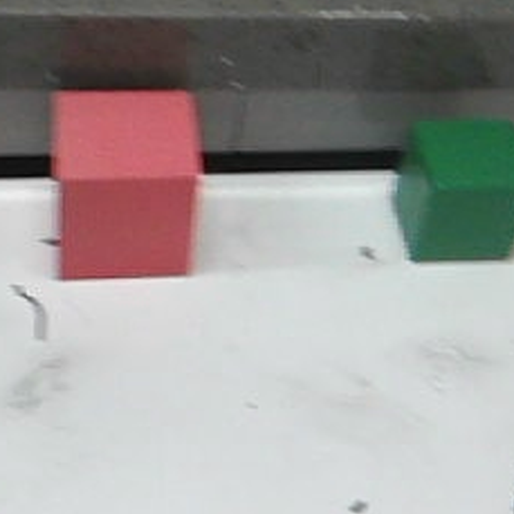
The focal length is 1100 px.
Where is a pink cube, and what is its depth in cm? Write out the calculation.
Pixel: (124, 144)
Edge pixels: (126, 93), (126, 277)
Span in the image = 277 − 93 = 184 px
Physical span ≈ 8.0 cm
Distance from the camera = focal length × physical span ÷ span in the image = 1100 × 8.0 ÷ 184 = 47.8 cm
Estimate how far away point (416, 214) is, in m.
0.50
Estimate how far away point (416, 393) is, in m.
0.45
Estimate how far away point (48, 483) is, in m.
0.41
